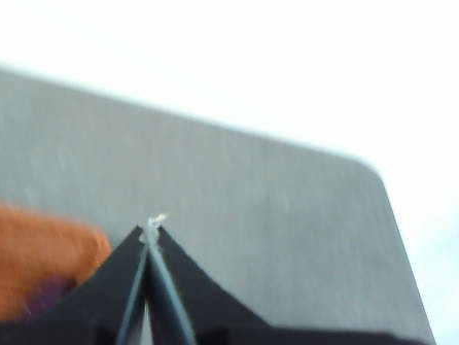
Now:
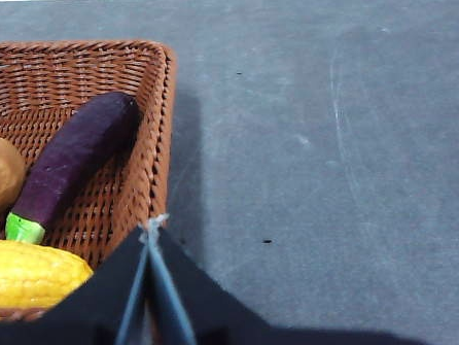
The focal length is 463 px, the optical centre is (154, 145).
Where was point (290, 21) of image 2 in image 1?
[222, 172]
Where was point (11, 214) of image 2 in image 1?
out of view
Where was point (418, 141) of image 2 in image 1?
out of view
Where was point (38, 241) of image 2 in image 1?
out of view
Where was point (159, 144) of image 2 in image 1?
out of view
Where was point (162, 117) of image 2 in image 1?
hidden
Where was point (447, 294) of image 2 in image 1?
out of view
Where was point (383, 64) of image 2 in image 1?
[267, 252]
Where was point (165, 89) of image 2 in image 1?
hidden
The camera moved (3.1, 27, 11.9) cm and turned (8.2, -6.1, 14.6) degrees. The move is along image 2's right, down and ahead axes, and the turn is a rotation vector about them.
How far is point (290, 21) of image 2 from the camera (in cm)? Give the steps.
In image 1: (222, 172)
Lens distortion: small
Corrected for the turn = (222, 172) rotated by (-8.2, 6.1, -14.6) degrees = (288, 215)
Parallax in y = 215 - 21 = 194 px
Pixels from centre = 215 - 145 = 70 px
Depth = (focal length * move down - pixels from centre * move ahead) / parallax = (463 * 27 - 70 * 11.9) / 194 = (12501 - 833) / 194 = 11668 / 194 = 60.1 cm
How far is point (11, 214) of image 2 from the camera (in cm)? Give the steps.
In image 1: out of view, so can't triangulate
Estimated depth: about 26.5 cm
